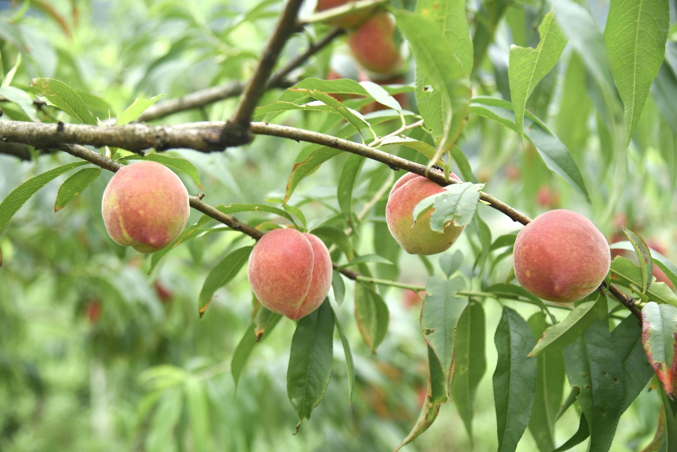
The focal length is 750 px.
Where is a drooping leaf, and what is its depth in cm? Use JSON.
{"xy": [469, 362], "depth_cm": 53.6}
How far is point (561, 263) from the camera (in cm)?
43.8
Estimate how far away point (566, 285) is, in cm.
43.9
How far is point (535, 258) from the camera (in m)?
0.44
